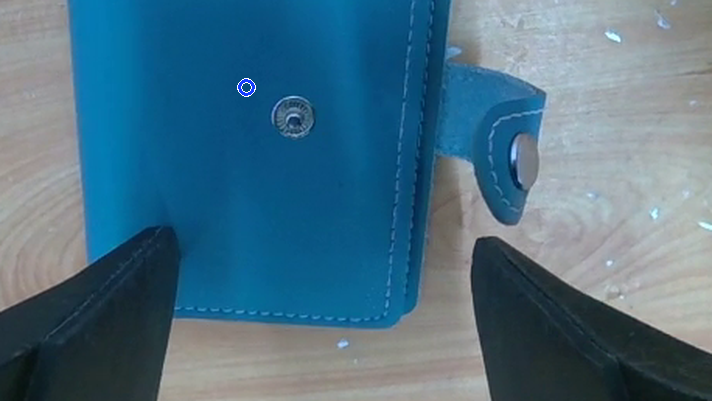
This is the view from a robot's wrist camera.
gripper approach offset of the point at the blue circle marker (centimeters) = 1.7
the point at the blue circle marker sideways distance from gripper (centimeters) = left 1.7
